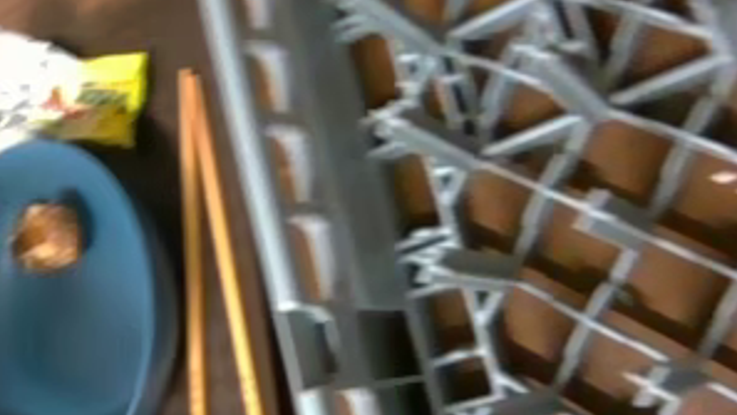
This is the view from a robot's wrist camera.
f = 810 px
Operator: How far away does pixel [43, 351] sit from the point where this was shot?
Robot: 47.7 centimeters from the camera.
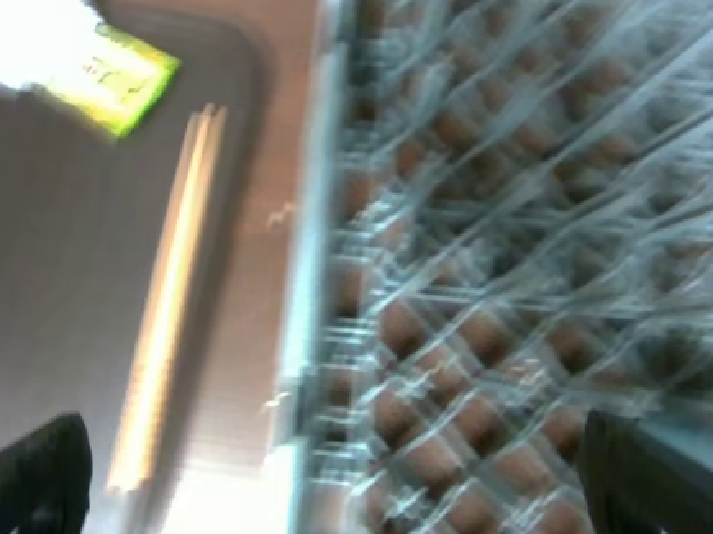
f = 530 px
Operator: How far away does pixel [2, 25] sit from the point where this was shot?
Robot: 33.7 centimeters from the camera.
